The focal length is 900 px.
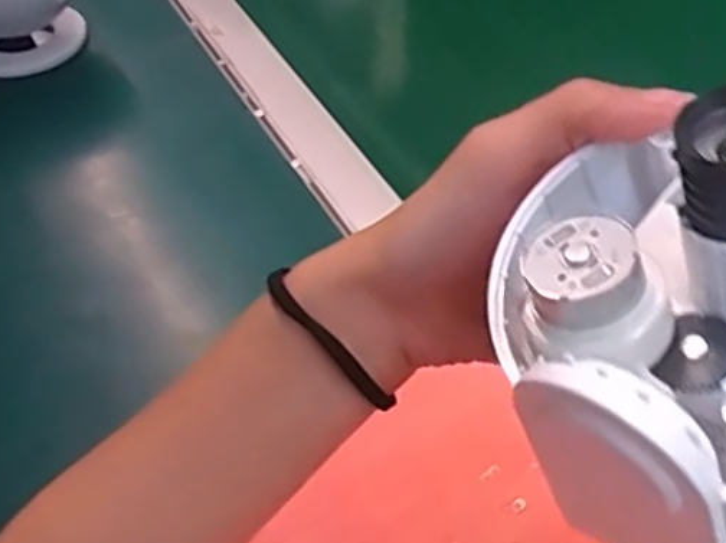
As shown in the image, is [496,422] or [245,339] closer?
[245,339]

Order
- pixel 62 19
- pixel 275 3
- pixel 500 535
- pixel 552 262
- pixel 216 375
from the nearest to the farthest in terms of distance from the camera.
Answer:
1. pixel 552 262
2. pixel 216 375
3. pixel 500 535
4. pixel 62 19
5. pixel 275 3

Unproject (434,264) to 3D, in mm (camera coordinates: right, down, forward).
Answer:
(21, -2, 261)

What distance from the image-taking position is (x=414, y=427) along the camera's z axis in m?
0.409

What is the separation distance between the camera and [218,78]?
2.108 feet

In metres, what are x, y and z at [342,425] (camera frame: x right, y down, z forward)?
(-0.007, 0.051, 0.297)

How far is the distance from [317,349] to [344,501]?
0.416 feet

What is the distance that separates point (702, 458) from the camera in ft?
0.525

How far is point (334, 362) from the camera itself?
28.8 cm

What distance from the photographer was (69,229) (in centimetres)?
55.2

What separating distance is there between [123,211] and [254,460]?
0.298 metres

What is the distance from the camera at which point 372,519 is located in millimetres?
385

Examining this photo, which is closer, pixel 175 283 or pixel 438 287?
pixel 438 287

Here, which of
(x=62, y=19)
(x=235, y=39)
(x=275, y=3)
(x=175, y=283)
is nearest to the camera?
(x=175, y=283)

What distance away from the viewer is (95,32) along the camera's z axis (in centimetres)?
71.3

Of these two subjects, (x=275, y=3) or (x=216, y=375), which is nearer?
(x=216, y=375)

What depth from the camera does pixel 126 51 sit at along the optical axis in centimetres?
70.5

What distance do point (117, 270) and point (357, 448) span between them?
192 mm

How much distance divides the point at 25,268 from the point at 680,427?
1.530ft

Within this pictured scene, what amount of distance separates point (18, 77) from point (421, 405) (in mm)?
439

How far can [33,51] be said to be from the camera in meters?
0.693

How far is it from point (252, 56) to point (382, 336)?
60.4 cm

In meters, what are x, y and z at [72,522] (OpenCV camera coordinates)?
(-0.096, 0.083, 0.302)
